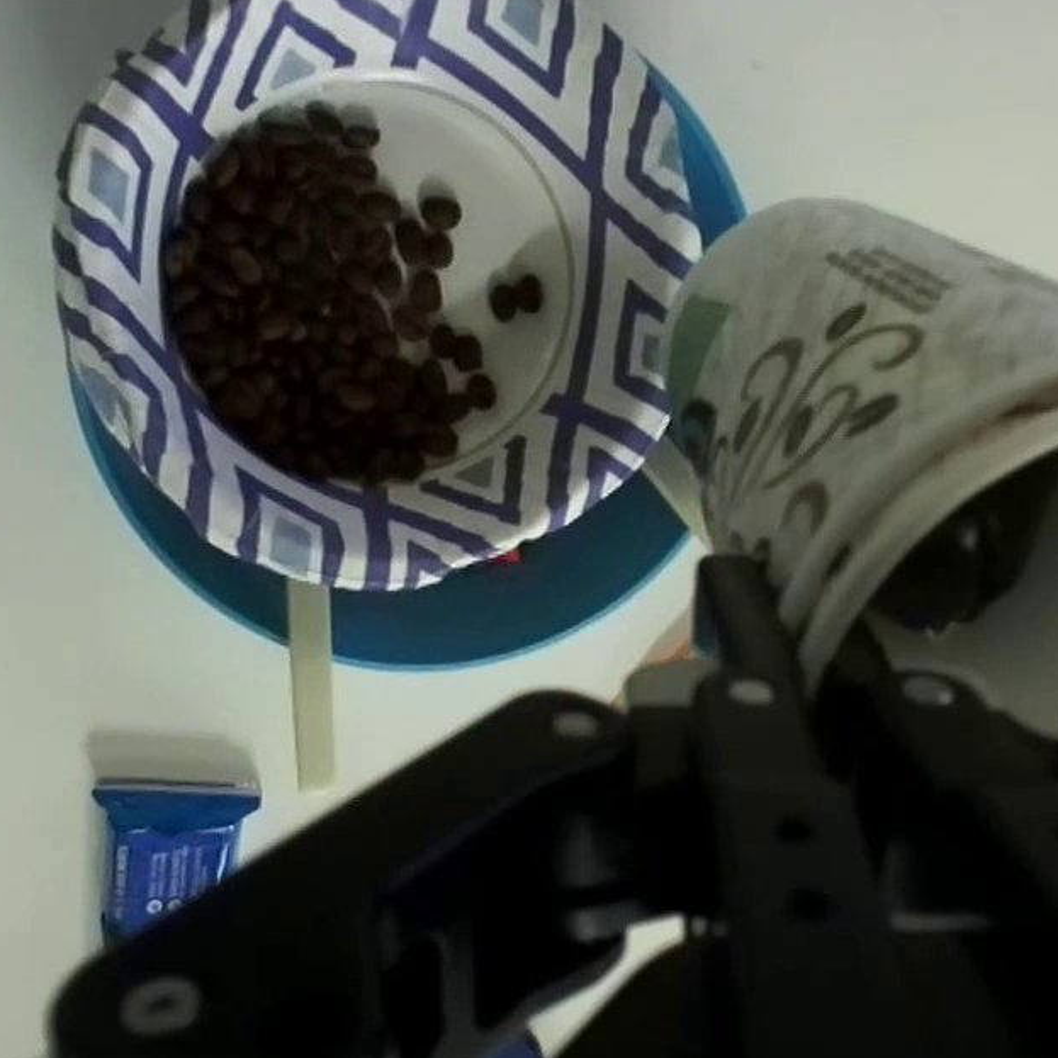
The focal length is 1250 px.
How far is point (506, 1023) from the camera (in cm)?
11.6
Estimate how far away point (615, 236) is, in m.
0.318
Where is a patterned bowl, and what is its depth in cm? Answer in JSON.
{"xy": [393, 21], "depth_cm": 29.3}
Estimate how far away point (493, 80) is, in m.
0.310
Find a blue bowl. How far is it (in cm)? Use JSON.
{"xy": [588, 564], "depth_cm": 35.4}
